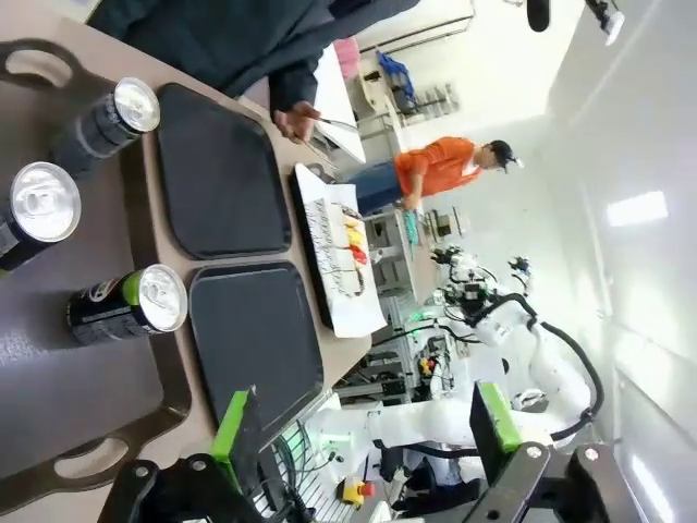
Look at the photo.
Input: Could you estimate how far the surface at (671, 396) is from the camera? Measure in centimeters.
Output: 277.0 cm.
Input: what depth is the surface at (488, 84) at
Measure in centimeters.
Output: 430.6 cm.
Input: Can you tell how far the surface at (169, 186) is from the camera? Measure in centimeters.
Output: 46.9 cm.
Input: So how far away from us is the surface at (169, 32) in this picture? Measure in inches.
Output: 21.1 in.
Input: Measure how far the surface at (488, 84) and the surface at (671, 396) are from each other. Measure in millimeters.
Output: 4081 mm.
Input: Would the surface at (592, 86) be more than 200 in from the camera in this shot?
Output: No.
